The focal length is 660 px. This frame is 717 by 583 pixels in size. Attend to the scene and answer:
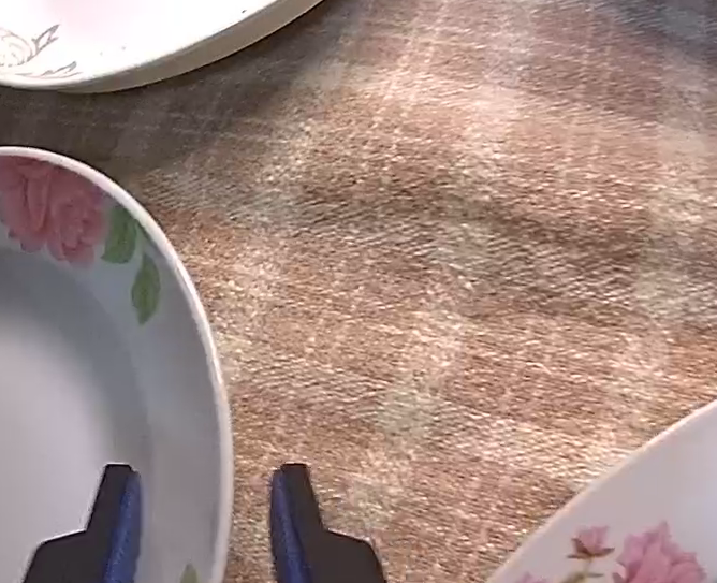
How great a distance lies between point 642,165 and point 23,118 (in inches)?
7.42

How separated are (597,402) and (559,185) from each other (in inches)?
1.90

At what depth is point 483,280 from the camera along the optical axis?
0.487 feet

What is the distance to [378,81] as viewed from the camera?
0.546 ft

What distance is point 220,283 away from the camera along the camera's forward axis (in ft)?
0.539

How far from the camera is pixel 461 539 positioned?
0.132 m

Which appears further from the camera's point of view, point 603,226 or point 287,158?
point 287,158

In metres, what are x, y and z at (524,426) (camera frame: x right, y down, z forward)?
(0.036, 0.028, 0.137)

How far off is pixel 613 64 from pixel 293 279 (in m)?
0.099

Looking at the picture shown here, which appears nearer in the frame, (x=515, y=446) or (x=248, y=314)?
(x=515, y=446)

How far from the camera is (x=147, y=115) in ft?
0.597

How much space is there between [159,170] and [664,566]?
156mm

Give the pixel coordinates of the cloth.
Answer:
(576, 169)

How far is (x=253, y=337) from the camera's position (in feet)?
0.517

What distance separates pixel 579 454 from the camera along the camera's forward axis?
13.2 cm

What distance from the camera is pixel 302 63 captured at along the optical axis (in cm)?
17.4

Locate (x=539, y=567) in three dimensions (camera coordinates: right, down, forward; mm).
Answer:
(33, 45, 103)
